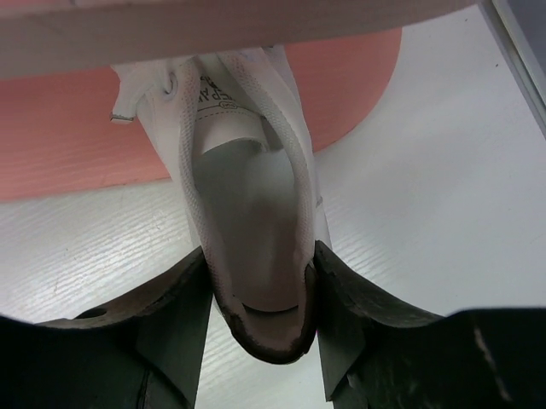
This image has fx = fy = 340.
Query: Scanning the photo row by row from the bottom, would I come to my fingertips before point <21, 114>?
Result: yes
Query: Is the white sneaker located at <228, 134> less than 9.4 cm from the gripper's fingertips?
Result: yes
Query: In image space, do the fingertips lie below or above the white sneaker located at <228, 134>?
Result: below
